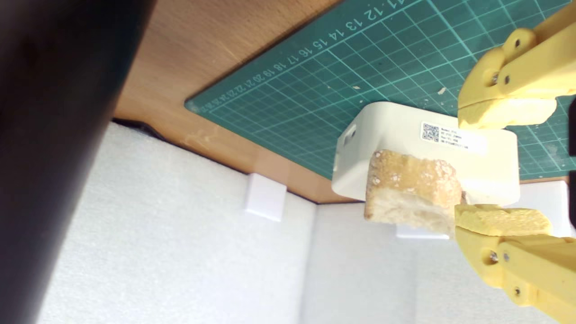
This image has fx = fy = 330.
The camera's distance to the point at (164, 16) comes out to 10 inches.
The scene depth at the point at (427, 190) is 9 inches.
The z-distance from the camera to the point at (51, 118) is 3 inches.
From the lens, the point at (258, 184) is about 23 inches away.
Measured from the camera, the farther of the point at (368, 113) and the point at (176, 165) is the point at (176, 165).
